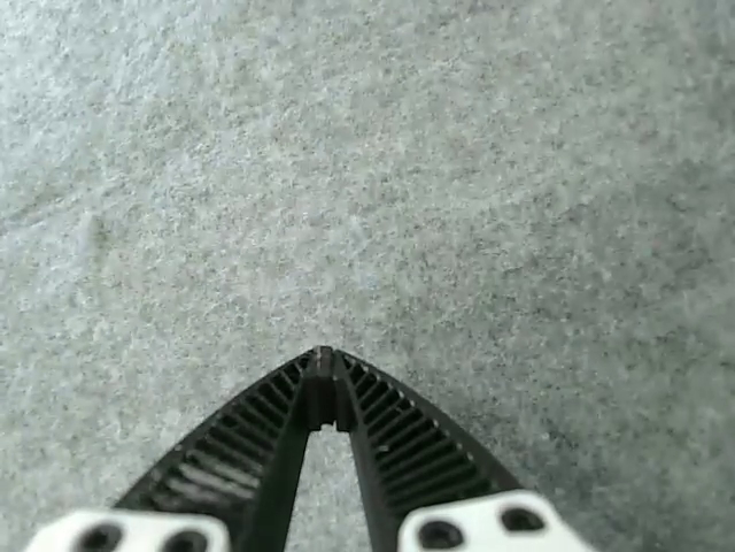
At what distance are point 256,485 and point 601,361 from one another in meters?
0.089

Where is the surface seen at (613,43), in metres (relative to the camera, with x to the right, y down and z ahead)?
(0.070, -0.062, 0.143)

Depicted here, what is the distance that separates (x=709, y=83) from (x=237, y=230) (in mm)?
139

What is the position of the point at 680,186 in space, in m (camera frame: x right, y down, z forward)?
(0.081, -0.021, 0.131)

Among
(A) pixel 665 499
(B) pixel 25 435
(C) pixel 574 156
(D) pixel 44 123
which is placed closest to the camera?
(A) pixel 665 499

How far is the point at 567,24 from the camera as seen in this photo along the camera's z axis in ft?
0.486

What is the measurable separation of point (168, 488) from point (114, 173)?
0.473ft

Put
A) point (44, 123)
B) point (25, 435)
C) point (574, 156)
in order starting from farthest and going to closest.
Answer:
point (44, 123), point (25, 435), point (574, 156)

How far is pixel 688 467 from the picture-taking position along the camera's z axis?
0.391ft

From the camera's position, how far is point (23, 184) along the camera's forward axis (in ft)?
0.691

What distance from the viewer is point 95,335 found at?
0.601ft

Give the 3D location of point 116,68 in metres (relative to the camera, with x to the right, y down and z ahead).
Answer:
(-0.093, -0.078, 0.205)

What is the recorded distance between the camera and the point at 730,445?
0.117m

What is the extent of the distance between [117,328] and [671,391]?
6.54 inches

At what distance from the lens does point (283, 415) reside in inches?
4.09

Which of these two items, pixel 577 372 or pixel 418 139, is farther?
pixel 418 139

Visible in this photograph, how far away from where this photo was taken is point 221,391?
0.162 metres

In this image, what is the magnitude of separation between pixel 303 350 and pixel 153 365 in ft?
0.178

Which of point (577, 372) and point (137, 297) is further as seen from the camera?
point (137, 297)

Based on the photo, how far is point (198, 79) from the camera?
7.48 inches

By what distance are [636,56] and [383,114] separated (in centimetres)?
7.1

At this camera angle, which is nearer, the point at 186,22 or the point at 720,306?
the point at 720,306

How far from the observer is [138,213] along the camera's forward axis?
7.38 inches
